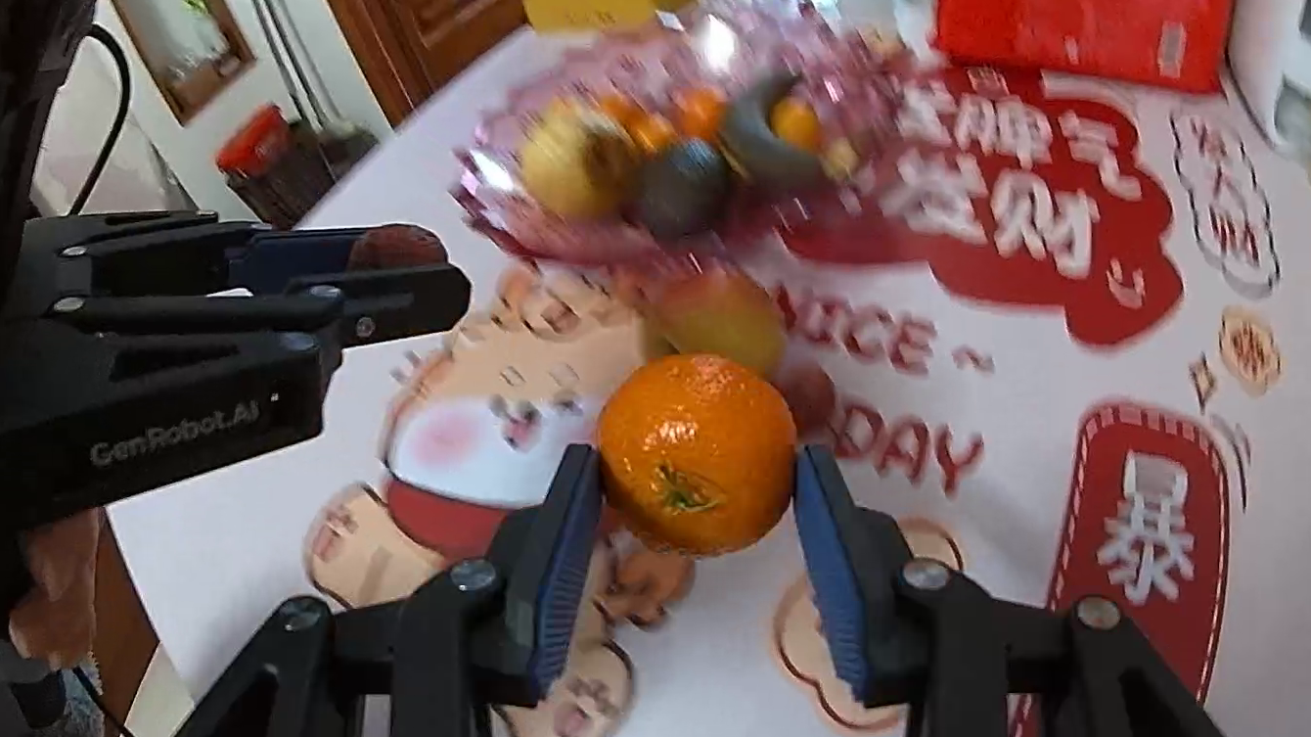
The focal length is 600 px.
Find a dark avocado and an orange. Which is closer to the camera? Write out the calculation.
Dark avocado: at (686, 184), depth ≈ 32.0 cm
Orange: at (697, 440), depth ≈ 11.1 cm
Depths: 11.1 < 32.0
Closer to the camera: orange
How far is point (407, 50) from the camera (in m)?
1.178
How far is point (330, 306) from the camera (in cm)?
10.9
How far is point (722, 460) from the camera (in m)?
0.110
